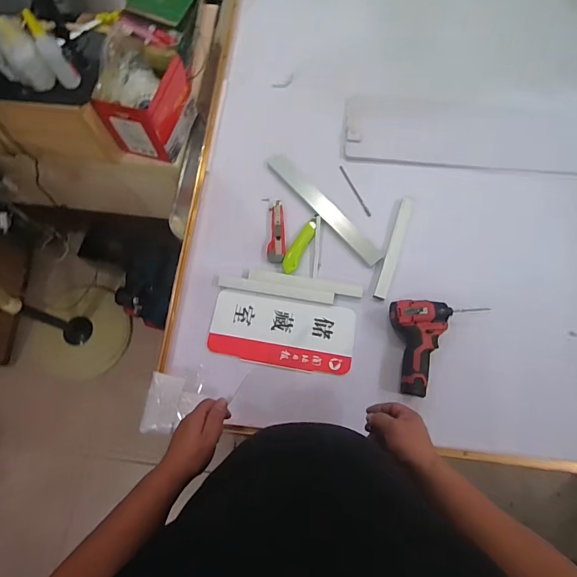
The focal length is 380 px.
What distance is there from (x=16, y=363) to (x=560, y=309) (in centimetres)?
194.7

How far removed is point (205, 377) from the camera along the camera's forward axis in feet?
2.567

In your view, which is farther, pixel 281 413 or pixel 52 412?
pixel 52 412

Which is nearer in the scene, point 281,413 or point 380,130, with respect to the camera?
point 281,413

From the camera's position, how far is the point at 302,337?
31.89 inches

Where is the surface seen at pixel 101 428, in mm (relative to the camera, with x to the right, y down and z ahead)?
(-754, 567, 1555)

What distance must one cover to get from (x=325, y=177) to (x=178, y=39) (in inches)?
19.75

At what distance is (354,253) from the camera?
85.6 cm

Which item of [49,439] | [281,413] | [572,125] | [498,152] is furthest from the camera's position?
[49,439]

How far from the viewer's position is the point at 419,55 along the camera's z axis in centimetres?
114.4

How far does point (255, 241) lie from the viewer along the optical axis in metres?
0.872

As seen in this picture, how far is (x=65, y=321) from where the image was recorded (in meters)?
1.621

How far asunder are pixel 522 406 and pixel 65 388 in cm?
164.4

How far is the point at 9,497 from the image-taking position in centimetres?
158.6

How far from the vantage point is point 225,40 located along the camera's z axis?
108.7 cm

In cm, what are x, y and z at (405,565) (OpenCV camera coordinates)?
(13.3, 31.3, 43.5)

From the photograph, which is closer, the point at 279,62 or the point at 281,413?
the point at 281,413

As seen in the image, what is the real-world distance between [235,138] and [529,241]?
756 millimetres

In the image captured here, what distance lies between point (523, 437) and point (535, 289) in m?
0.334

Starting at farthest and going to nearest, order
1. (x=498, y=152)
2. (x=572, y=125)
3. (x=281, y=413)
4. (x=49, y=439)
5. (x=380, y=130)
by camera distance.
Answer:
1. (x=49, y=439)
2. (x=380, y=130)
3. (x=498, y=152)
4. (x=572, y=125)
5. (x=281, y=413)

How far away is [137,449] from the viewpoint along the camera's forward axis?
1.539 m

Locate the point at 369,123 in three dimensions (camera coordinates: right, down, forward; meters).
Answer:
(0.262, -0.536, 1.247)

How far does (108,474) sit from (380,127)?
1.614 m
